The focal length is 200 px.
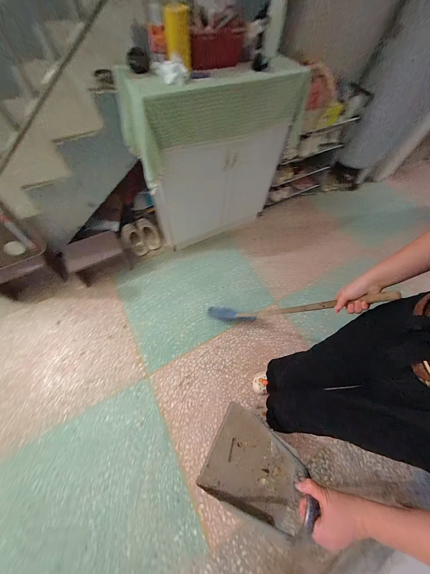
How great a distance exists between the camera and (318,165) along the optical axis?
1684mm

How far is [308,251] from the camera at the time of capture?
1.583 m

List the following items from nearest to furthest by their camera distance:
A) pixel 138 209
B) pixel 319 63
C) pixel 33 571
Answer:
pixel 33 571 < pixel 319 63 < pixel 138 209

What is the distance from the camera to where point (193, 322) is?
4.142 ft

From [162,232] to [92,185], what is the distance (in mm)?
517

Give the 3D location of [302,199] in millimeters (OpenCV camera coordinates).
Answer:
(831, -831, 1867)

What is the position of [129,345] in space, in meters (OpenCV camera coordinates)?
(-0.505, 0.346, 1.162)

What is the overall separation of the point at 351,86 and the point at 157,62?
4.272 ft

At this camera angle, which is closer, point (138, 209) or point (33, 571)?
point (33, 571)

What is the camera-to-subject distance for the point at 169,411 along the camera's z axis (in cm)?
102.5

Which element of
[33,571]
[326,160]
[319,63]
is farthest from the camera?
[326,160]

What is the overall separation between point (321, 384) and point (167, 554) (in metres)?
0.951

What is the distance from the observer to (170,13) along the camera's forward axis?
730 millimetres

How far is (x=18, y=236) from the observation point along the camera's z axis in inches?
42.09

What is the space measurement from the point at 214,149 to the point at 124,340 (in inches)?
46.03

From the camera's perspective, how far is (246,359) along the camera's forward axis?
1168 mm

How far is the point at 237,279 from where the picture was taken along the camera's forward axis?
1442 millimetres

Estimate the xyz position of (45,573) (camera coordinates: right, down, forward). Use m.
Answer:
(-0.670, 1.136, 0.774)

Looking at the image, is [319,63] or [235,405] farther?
[319,63]

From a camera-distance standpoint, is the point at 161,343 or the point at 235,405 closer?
the point at 235,405

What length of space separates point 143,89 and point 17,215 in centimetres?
91.3

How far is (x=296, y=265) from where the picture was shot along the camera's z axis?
151.2 centimetres

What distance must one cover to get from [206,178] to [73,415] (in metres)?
1.514
